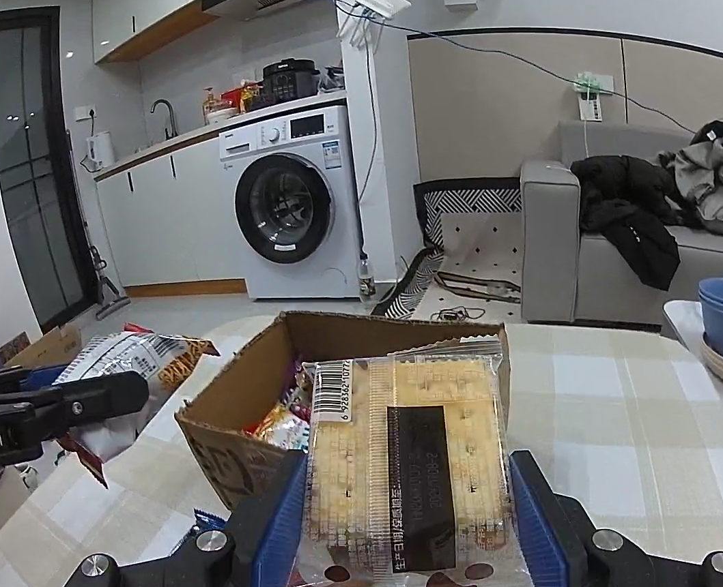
Input: Does the camera see the spot at (265, 128) from a shorter distance than the spot at (145, 180)?
Output: Yes
Input: Pick the nearer of the spot at (75, 416) and the spot at (520, 61).
Output: The spot at (75, 416)
Input: Give me the depth of the spot at (675, 196).
Output: 4.1 feet
Input: Looking at this photo, what's the depth of the spot at (287, 144)?
Output: 5.5 feet
Input: Looking at this photo, what's the depth of the spot at (350, 100)?
Output: 5.1 feet
Input: How distant is the spot at (75, 416) from the spot at (520, 61)?
Output: 7.0 feet
